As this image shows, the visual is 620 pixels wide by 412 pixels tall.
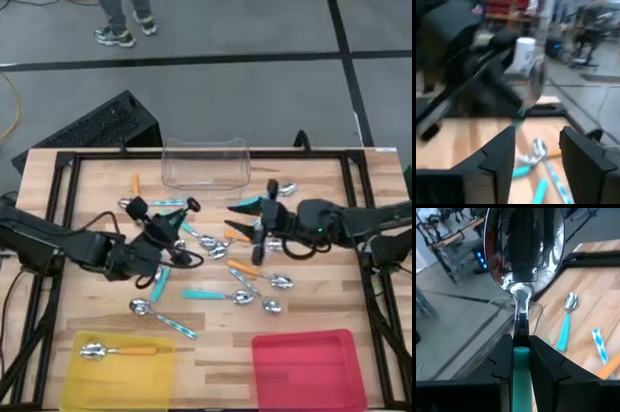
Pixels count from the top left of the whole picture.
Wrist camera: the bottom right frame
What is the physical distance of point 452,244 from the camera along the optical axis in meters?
3.325

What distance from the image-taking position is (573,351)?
0.390 m

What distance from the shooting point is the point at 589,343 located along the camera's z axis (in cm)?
39.1

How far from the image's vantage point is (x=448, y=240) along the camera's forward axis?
306.5 centimetres

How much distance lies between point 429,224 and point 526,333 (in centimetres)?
397.9

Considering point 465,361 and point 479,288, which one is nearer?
point 465,361

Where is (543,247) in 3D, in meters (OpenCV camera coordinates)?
(0.013, -0.031, 0.092)

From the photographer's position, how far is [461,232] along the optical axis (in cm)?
317.1

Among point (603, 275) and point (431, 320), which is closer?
point (603, 275)

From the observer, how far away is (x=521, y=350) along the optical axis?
9.2cm

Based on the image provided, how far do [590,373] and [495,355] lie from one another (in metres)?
0.037

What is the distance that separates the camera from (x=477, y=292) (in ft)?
9.749

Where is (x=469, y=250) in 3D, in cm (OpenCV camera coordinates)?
(-91.1, -110.3, 333.3)

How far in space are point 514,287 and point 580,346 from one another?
34.0 centimetres

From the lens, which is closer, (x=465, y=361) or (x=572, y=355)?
(x=572, y=355)

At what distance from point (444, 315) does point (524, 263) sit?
117.47 inches

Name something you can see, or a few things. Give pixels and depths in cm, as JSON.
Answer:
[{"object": "teal-handled spoon", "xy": [524, 242], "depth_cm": 8.9}]

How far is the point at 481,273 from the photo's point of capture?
11.889 ft
